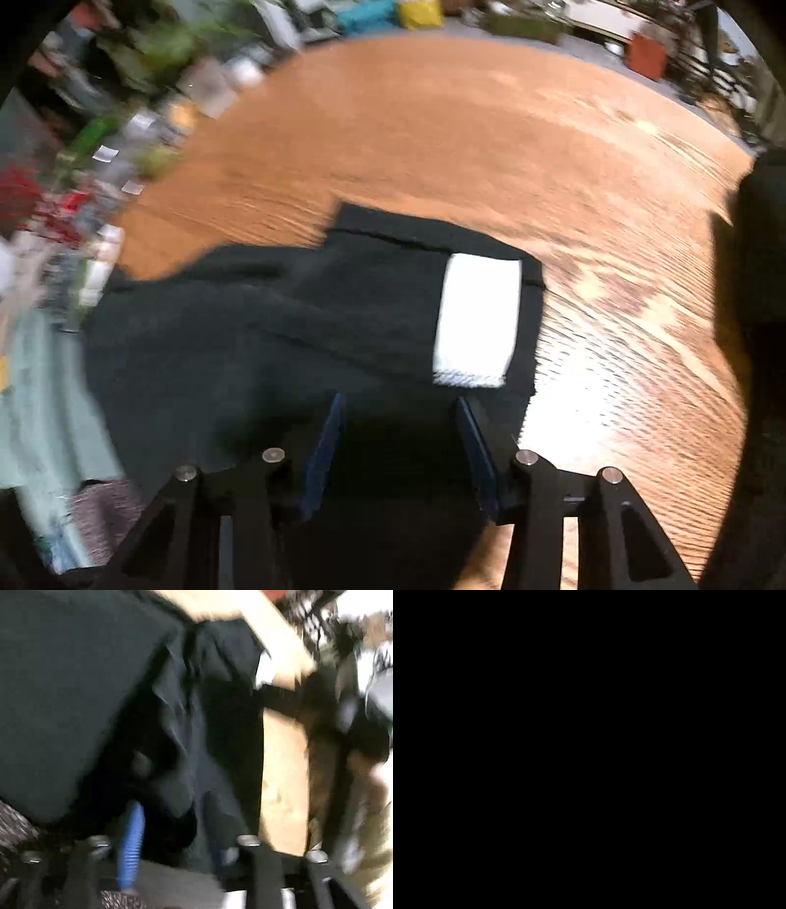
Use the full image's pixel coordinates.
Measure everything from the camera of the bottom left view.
Input: Tell me which of the spot at (x=186, y=650) and the spot at (x=54, y=834) sits nearer to the lens. Answer in a sentence.
Output: The closer one is the spot at (x=54, y=834).
Input: Tell me how far into the scene the spot at (x=218, y=838) sits, measured from the camera. Round it. Tell me briefly.
Output: About 8 centimetres.
Input: Please report the distance between the lens and the spot at (x=319, y=601). Round it. Tell me briefly.
Output: Estimated at 184 centimetres.
Input: Given the spot at (x=326, y=596) and the spot at (x=227, y=614), return the one closer to the camera. Answer in a sentence.
Output: The spot at (x=227, y=614) is nearer.
Input: Let me know whether the spot at (x=117, y=871) is farther from the camera than 3.6 centimetres.
Output: Yes.
